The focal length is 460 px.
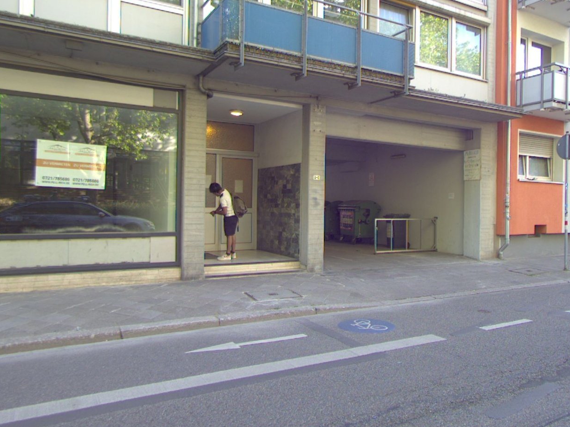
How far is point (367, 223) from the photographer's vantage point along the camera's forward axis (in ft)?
50.4

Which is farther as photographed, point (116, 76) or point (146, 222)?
point (146, 222)

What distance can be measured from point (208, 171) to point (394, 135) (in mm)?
4603

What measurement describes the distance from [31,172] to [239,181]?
198 inches

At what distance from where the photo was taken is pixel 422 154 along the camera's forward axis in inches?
545

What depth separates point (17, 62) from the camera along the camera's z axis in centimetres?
711

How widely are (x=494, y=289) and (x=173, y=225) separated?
5.95 m

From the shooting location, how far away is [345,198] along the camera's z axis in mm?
15857

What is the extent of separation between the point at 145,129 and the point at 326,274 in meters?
5.34

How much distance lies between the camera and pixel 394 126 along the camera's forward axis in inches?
439

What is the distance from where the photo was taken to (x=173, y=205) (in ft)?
27.3

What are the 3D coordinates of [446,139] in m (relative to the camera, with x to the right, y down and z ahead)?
(4.32, -1.93, 12.02)

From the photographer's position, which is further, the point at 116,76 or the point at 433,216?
the point at 433,216

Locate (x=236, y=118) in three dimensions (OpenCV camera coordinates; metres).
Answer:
(-1.19, -2.27, 11.32)

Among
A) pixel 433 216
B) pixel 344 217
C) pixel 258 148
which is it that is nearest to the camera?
pixel 258 148

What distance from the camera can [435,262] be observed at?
10.8 m

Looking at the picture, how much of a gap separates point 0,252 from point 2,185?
46.0ft

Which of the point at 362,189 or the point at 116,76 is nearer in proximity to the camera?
the point at 116,76

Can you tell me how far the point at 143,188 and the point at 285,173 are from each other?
353 centimetres

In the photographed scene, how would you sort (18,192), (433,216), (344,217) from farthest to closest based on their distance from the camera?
(18,192), (344,217), (433,216)

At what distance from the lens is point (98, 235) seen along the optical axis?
25.4 ft

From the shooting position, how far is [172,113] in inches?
340

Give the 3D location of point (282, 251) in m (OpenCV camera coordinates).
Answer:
(-0.05, 0.81, 10.19)
